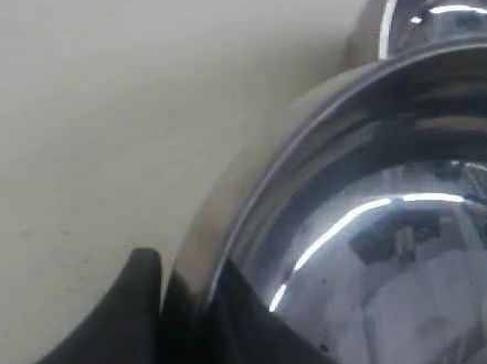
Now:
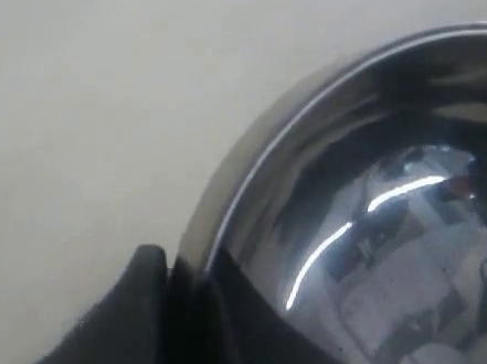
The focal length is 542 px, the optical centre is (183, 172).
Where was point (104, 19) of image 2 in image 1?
out of view
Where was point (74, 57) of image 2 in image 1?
out of view
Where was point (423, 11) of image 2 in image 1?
out of view
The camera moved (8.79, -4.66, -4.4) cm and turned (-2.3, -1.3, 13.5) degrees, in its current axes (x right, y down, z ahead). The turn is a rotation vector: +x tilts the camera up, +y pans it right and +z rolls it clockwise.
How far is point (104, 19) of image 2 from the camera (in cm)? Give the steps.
In image 1: out of view, so can't triangulate
Depth by eye ~ 32.5 cm
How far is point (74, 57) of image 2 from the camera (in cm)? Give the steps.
In image 1: out of view, so can't triangulate
Depth by eye ~ 31.7 cm
